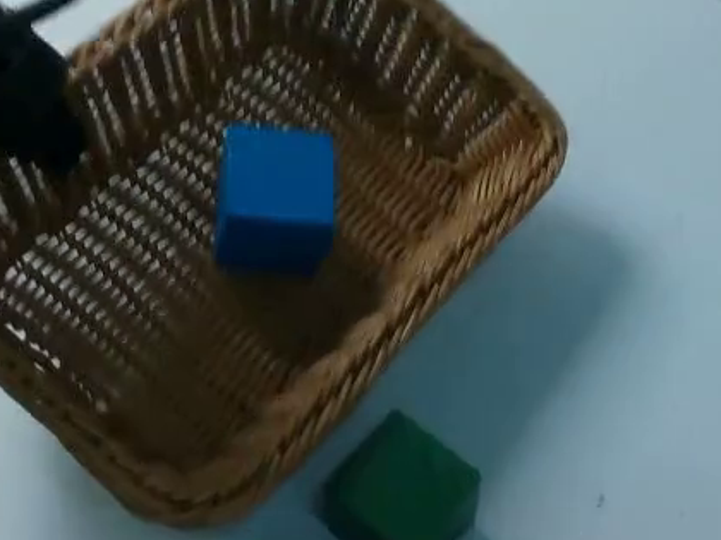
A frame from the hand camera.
distance from camera to the blue cube @ (277,196), in centimetres? No need to be exact. Number only.
Answer: 51
Between the surface at (71,354) and the basket @ (529,127), how far is it, in centimetres? No need to be exact. Number only.
Answer: 26
Work out how far the surface at (636,379) is from the blue cube @ (277,196). (Unit: centimetres) No need to be exact. Number only.
Answer: 20
Distance of the basket @ (529,127) from the lens, in centimetres? No need to be exact. Number only.
Answer: 53
